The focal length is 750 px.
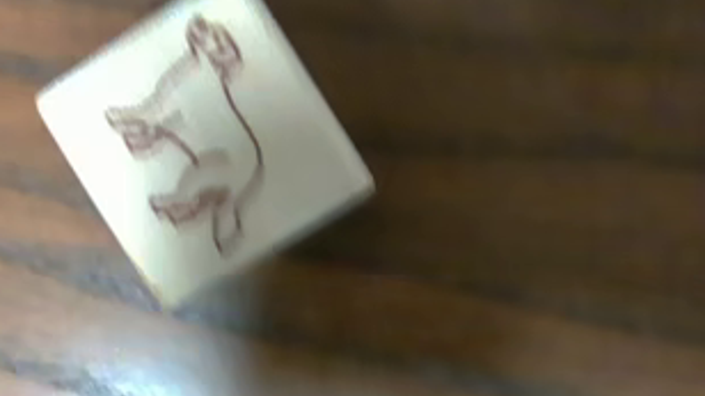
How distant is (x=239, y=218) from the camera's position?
8.6 centimetres

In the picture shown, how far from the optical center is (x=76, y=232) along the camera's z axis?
0.117 meters

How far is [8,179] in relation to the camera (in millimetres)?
116

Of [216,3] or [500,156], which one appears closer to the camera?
[216,3]

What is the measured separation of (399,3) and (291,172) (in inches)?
1.62

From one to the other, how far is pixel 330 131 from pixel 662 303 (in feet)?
0.201

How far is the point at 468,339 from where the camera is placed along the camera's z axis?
0.381 feet

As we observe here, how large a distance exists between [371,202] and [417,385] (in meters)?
0.030

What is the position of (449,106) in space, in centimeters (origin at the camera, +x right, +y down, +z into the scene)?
(1.4, -1.4, 11.5)

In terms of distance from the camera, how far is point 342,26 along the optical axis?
0.115 metres

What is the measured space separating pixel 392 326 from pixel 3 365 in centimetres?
6.5

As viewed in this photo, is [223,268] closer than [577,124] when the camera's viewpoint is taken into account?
Yes

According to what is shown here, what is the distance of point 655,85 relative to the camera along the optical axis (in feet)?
0.377

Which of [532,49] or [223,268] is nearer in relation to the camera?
[223,268]

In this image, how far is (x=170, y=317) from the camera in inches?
4.59

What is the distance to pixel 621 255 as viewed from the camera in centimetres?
11.5

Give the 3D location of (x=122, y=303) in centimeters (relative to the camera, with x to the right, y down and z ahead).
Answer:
(-3.7, 1.7, 11.7)

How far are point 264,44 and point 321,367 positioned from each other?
5.4 centimetres

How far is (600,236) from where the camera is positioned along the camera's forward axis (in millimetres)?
115

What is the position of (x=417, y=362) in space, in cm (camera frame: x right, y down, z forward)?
(1.0, 2.6, 11.6)
